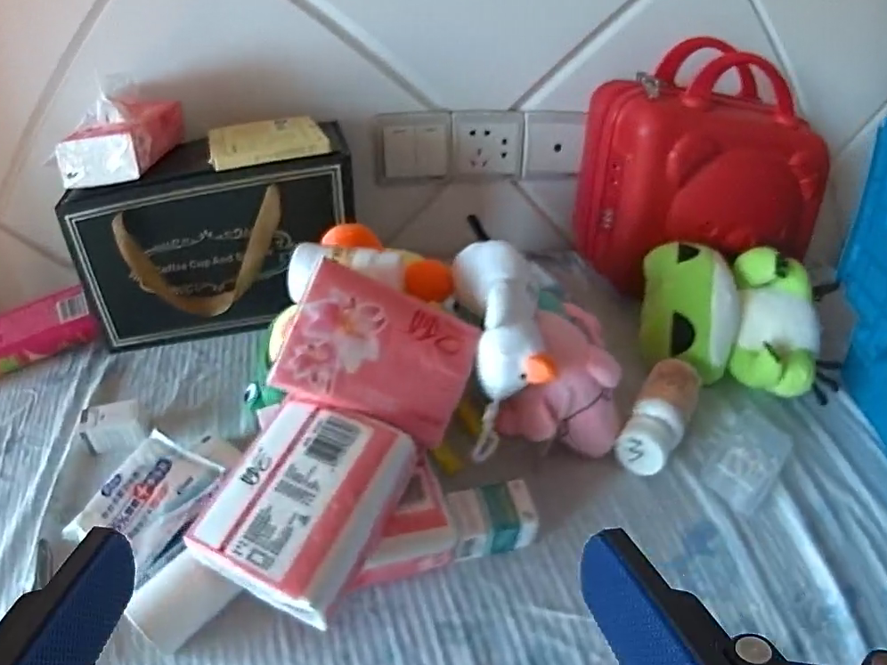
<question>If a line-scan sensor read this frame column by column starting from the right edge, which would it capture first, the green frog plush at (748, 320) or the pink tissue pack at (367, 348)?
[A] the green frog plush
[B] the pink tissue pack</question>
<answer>A</answer>
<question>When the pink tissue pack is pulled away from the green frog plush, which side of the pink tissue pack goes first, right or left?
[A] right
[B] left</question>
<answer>B</answer>
